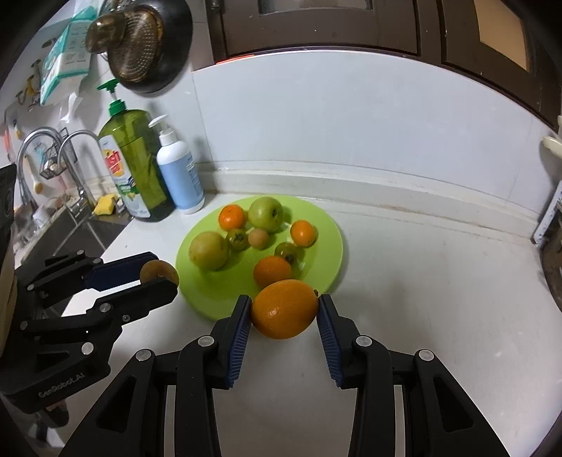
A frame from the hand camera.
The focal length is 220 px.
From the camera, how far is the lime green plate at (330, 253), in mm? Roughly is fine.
roughly 255 mm
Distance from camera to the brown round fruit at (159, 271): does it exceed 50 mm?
yes
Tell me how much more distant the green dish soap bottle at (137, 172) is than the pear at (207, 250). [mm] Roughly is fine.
roughly 55 mm
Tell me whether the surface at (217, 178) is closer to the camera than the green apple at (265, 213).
no
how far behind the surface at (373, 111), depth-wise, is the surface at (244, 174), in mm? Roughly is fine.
roughly 127 mm
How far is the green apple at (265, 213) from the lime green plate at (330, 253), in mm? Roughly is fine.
roughly 97 mm
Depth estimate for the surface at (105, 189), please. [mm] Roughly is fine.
roughly 536 mm
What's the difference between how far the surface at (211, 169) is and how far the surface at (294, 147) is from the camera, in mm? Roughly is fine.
roughly 71 mm
